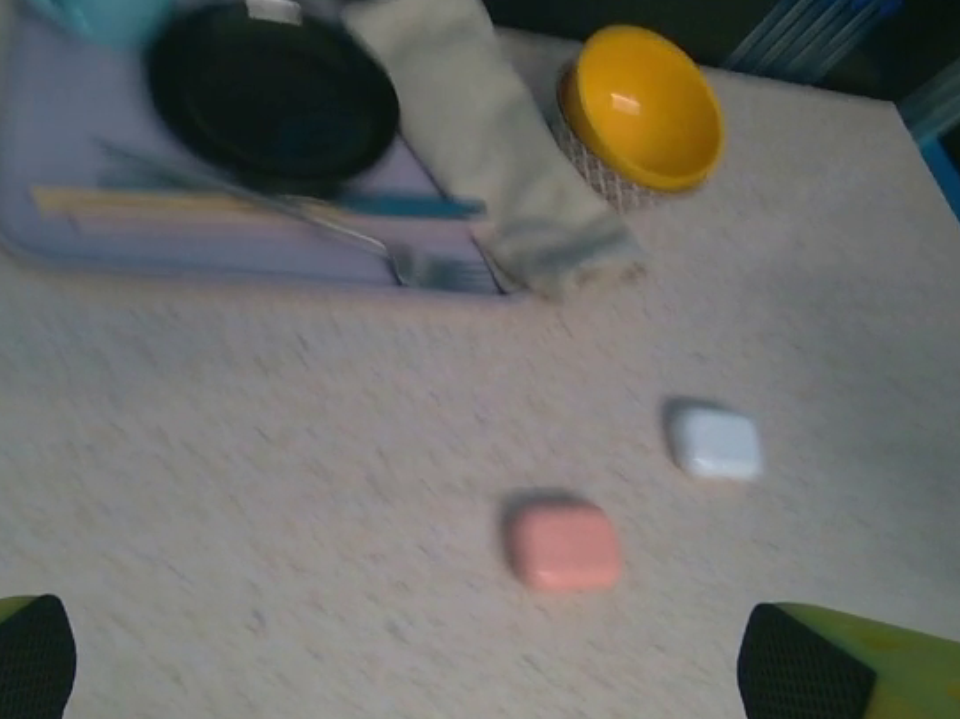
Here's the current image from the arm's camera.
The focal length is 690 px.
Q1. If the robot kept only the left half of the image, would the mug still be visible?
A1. yes

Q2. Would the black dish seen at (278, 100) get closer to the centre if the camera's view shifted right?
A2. no

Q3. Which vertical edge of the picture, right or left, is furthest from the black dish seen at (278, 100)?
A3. right

